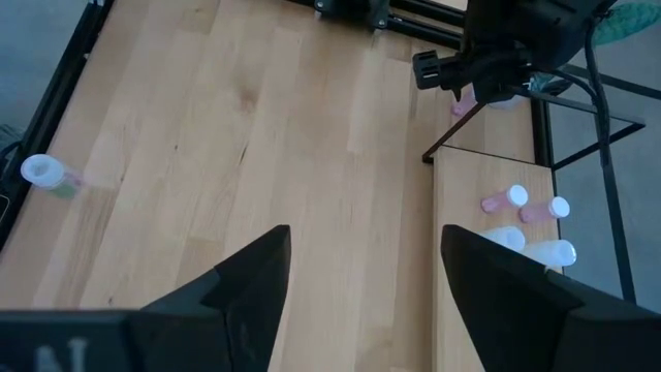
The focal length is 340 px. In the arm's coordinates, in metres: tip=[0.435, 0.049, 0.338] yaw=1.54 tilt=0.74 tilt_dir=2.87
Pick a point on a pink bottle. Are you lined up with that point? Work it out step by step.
Pink bottle: at (538, 212)
Where the gripper would land if lowered straight down: (278, 288)
Offset right in the image: about 0.343 m
Offset up in the image: about 0.101 m
Image right, in the arm's axes = (cos(yaw), sin(yaw)) = (cos(1.54), sin(1.54)) = (0.031, 1.000)
Image up, in the arm's axes = (-sin(yaw), cos(yaw)) = (-1.000, 0.031)
Move = offset right * image right + offset up * image up = 0.343 * (0.031, 1.000) + 0.101 * (-1.000, 0.031) = (-0.090, 0.346) m
Target = tip + move = (0.435, 0.049) + (-0.090, 0.346) = (0.345, 0.395) m
Distance to move = sqrt((-0.090)^2 + 0.346^2) = 0.358 m
Lined up (within 0.02 m)? 0.358 >= 0.02, so no
